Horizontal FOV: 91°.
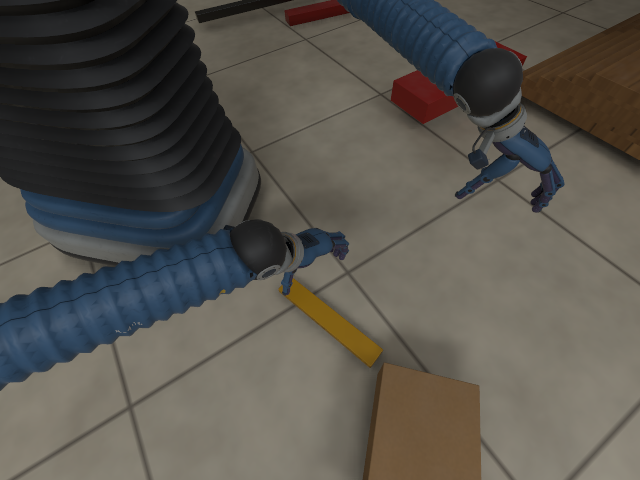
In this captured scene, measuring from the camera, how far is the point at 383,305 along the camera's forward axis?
0.816 meters

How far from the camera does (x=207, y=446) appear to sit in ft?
2.180

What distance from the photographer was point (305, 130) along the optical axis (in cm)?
121.7

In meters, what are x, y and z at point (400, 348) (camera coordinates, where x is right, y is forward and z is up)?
(0.192, 0.756, -0.259)

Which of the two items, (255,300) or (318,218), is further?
(318,218)

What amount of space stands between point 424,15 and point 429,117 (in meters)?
0.687

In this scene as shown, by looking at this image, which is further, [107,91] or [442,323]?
[442,323]

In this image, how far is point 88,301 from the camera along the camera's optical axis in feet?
1.075

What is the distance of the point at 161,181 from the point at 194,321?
371mm

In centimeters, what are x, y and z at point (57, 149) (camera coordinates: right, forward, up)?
(-49.2, 59.4, 16.9)

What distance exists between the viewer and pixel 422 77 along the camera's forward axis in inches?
45.22

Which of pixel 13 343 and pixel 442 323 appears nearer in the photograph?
pixel 13 343

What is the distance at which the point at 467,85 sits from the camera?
0.430 metres

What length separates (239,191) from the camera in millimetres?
881

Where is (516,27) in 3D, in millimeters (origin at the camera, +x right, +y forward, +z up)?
(981, 1582, 1061)

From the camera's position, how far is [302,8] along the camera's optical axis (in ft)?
5.579

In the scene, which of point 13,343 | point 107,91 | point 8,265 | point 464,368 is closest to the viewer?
point 13,343

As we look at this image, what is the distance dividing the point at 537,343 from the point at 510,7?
72.71 inches

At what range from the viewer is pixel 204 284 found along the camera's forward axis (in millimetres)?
385

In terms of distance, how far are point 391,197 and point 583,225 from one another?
0.554m

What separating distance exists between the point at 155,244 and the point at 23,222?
63.5 centimetres

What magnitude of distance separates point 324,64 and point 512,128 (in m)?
1.228

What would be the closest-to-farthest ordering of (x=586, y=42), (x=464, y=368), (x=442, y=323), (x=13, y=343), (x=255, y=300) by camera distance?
(x=13, y=343) < (x=464, y=368) < (x=442, y=323) < (x=255, y=300) < (x=586, y=42)
